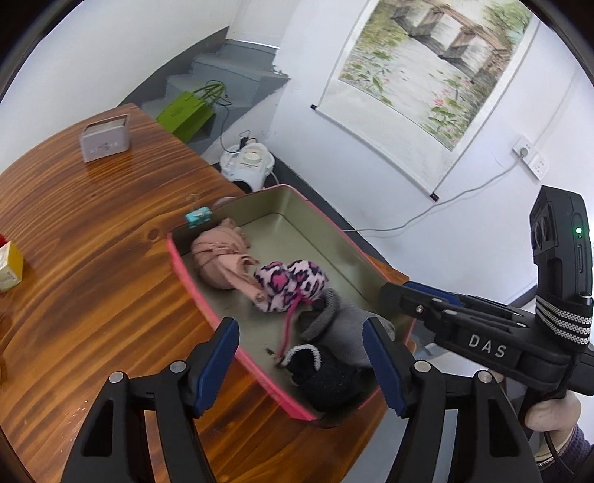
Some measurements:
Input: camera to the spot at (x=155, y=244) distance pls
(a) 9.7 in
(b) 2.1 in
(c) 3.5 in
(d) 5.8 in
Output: a
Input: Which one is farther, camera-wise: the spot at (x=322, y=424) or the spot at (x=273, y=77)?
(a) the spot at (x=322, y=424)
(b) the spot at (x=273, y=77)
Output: b
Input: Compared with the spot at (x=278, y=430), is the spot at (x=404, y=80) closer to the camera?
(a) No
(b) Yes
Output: a
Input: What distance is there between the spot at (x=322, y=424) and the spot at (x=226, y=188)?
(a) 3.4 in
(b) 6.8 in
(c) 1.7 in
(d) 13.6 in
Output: d
